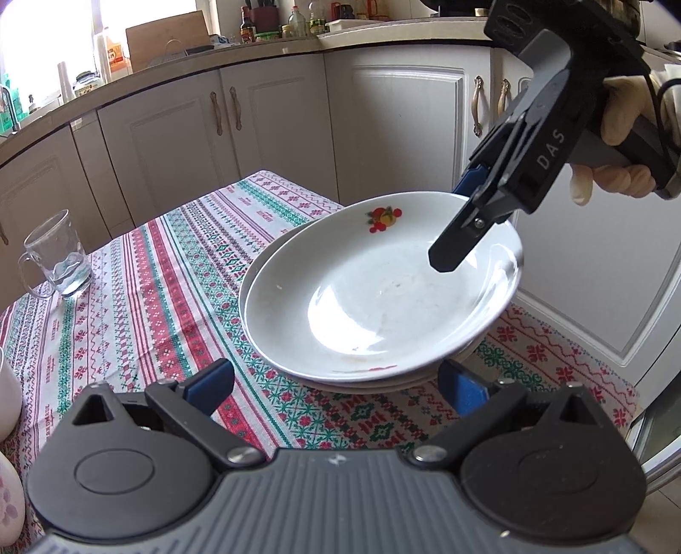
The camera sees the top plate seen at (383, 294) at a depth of 20 centimeters.
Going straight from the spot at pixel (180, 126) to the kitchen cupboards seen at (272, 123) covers 30 centimeters.
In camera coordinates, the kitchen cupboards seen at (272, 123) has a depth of 92 centimeters.
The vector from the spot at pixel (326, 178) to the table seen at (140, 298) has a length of 98 centimeters.
